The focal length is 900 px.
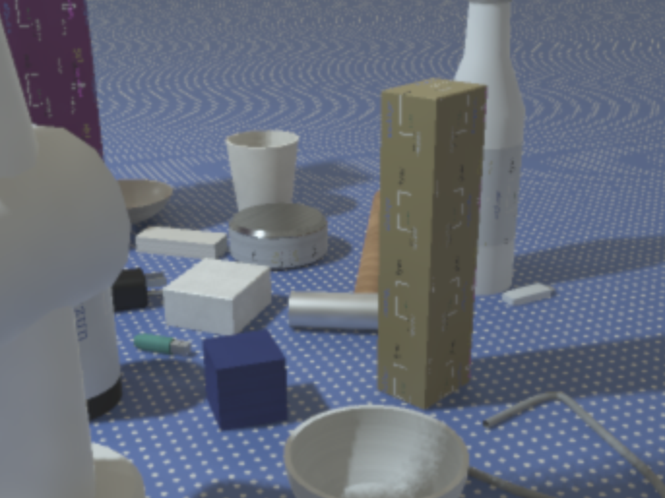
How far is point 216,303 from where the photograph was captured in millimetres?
630

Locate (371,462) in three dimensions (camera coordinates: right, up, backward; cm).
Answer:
(2.0, -11.2, -46.9)

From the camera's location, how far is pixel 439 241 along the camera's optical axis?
1.667 ft

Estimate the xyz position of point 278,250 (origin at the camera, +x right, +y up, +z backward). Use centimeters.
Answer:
(-4.6, -0.2, -74.1)

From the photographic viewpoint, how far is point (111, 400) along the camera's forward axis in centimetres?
54.0

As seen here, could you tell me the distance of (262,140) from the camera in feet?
2.884

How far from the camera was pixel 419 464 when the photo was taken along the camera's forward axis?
1.515 feet

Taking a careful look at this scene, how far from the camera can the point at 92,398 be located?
526 millimetres

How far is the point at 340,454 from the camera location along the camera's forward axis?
0.467 metres

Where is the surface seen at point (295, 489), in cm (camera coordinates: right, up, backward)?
(-1.7, -11.2, -41.3)

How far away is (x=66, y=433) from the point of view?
37.3 centimetres

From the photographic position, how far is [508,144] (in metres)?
0.664
